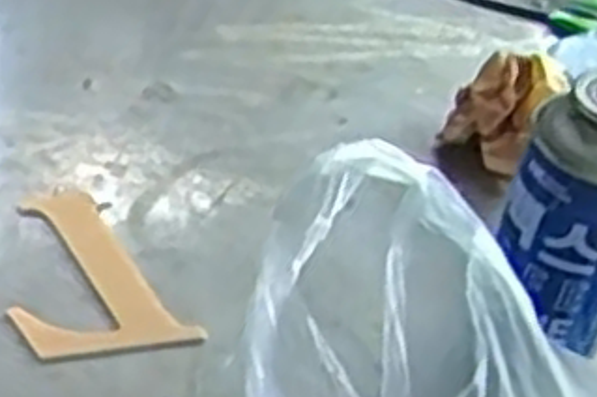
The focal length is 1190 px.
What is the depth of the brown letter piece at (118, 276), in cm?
65.6
